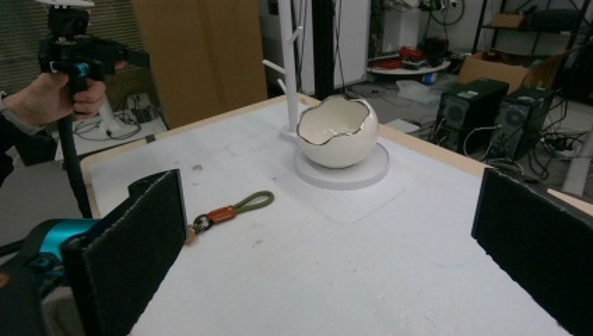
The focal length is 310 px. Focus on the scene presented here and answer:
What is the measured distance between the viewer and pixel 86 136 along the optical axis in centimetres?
230.7

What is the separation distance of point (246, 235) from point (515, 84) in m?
2.381

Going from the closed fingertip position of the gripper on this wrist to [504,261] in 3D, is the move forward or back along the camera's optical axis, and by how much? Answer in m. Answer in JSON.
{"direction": "back", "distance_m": 0.037}

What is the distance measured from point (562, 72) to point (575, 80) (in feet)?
0.322

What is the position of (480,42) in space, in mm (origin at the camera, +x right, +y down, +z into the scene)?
(1749, -1185, 2864)

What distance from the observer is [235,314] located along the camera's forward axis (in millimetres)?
312

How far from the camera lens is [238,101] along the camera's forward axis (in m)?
2.085

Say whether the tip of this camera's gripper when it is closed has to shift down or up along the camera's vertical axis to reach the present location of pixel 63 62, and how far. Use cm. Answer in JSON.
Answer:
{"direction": "up", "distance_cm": 13.9}

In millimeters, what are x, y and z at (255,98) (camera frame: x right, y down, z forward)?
(-286, -481, 2130)

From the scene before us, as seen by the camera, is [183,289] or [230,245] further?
[230,245]

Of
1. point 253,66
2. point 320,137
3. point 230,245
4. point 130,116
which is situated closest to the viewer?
point 230,245

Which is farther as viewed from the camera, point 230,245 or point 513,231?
point 230,245

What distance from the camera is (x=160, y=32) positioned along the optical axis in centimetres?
171.2

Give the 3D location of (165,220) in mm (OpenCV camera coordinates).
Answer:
(-35, 14, 82)

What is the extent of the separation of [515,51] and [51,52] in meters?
3.272

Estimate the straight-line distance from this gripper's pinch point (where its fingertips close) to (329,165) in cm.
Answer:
37.6

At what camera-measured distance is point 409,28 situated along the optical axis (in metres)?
3.039

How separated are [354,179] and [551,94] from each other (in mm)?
1667

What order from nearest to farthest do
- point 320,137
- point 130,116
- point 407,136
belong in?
point 320,137, point 407,136, point 130,116

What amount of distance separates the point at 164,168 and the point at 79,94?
0.593 ft

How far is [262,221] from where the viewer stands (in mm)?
429

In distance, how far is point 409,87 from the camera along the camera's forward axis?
282.1cm

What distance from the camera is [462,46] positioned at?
3001mm

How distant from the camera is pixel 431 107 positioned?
240.0 cm

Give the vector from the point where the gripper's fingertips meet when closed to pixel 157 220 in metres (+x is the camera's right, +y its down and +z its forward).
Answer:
(-0.045, 0.007, -0.034)

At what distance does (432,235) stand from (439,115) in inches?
57.94

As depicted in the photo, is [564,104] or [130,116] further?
[130,116]
